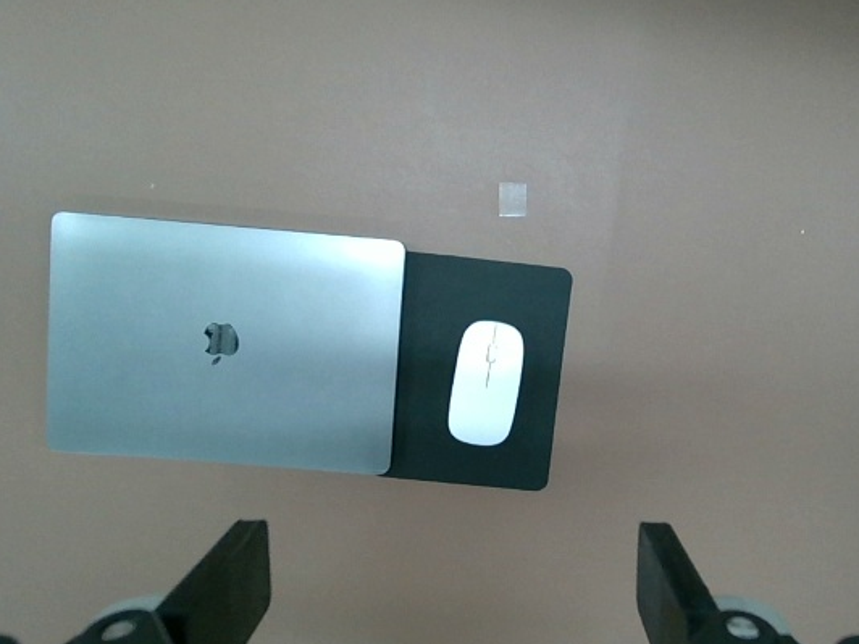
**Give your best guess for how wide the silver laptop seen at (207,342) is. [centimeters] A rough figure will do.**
21 centimeters

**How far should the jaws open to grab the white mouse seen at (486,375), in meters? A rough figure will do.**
0.06 meters

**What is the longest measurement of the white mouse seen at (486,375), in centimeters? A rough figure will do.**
11 centimeters

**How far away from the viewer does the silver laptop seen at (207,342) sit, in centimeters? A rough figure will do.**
55 centimeters

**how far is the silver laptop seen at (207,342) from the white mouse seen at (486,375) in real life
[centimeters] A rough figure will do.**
25 centimeters

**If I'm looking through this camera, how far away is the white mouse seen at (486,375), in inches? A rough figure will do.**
22 inches

